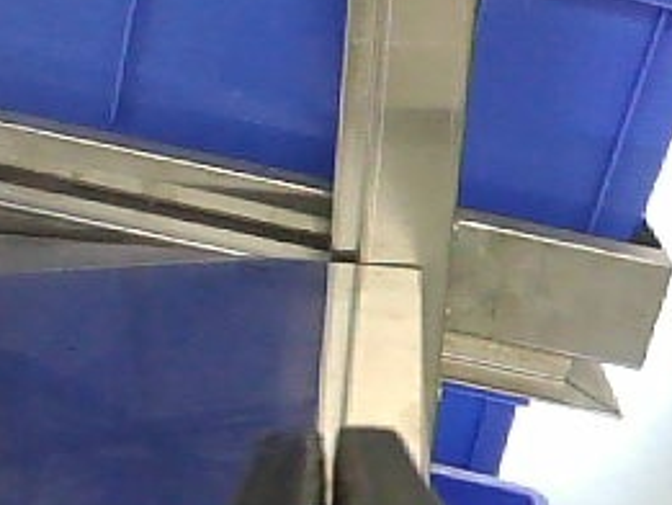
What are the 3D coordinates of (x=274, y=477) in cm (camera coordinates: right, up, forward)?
(-0.5, -1.9, 10.7)

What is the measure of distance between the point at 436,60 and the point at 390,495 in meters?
0.547

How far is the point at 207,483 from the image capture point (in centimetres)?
46.2

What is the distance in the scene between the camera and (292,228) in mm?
703

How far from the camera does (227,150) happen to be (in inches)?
29.61

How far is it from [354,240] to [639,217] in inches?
7.59

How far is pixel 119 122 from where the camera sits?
0.749 metres

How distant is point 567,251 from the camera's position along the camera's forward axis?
72.6 centimetres

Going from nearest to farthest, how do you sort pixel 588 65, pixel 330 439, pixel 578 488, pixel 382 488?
pixel 382 488
pixel 330 439
pixel 588 65
pixel 578 488

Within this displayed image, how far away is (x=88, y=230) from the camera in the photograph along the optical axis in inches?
26.77

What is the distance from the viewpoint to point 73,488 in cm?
45.4

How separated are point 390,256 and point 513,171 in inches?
4.88

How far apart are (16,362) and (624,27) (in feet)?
1.282

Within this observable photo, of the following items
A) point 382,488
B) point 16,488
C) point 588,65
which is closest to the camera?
point 382,488

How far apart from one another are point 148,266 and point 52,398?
14.0cm

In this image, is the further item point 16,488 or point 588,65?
point 588,65

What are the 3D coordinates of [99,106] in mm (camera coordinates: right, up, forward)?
(-140, 86, 746)

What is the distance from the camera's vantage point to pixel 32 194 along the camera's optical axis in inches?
27.21

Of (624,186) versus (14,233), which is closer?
(14,233)

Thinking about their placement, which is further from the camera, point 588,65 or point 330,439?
point 588,65

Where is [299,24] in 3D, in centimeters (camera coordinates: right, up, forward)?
(-2.0, 13.0, 72.1)

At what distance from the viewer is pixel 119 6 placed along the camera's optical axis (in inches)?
28.47
